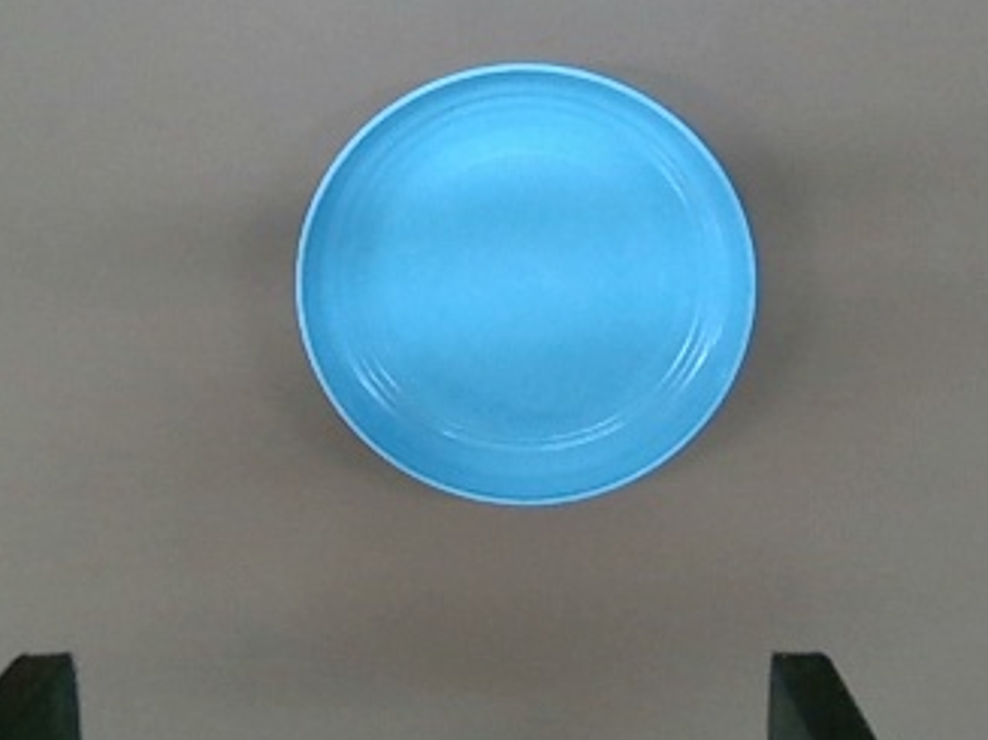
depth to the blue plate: 51.9 centimetres
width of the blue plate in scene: 19.6 centimetres
